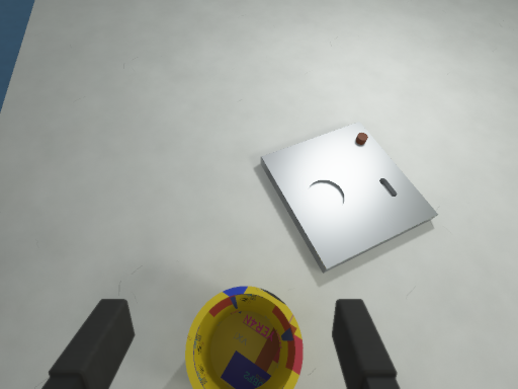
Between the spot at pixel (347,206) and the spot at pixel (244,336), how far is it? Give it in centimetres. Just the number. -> 15
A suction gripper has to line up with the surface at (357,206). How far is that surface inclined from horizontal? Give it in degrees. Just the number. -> 0
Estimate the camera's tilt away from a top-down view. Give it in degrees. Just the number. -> 30
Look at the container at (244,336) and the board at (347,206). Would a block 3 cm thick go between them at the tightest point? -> Yes.
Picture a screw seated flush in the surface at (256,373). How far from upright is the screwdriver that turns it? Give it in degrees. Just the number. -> 0
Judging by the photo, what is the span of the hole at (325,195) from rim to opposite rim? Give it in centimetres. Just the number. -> 4
